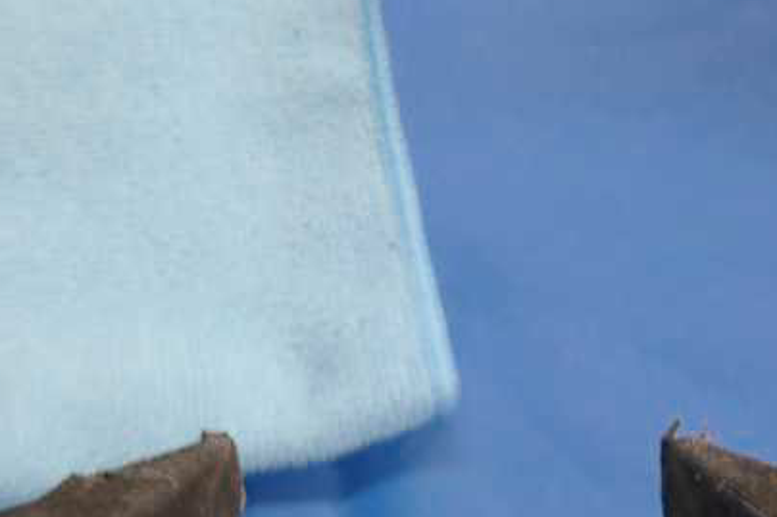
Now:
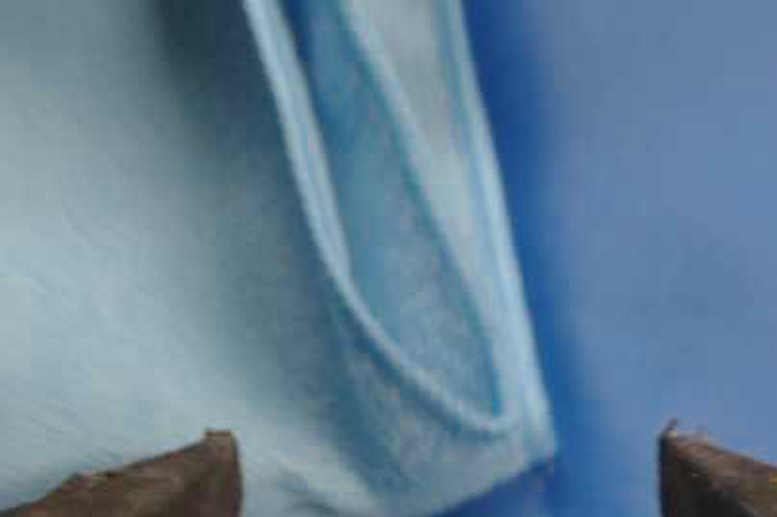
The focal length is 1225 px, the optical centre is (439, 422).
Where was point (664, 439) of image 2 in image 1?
on the gripper
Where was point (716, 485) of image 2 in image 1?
on the gripper
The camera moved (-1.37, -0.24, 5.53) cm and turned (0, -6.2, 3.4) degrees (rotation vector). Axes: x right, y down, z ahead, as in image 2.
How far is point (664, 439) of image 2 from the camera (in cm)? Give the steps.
In image 1: it moves with the camera, so can't triangulate
Estimated depth: about 16.3 cm
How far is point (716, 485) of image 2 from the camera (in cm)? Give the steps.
In image 1: it moves with the camera, so can't triangulate
Estimated depth: about 13.8 cm
